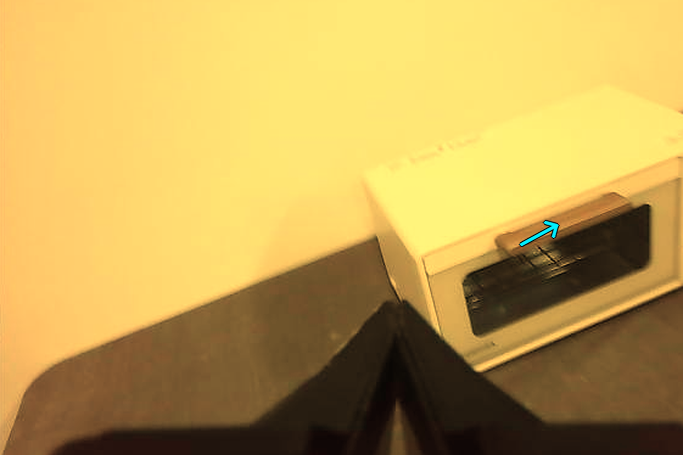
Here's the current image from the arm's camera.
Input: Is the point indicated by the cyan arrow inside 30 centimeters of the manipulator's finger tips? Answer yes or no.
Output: No
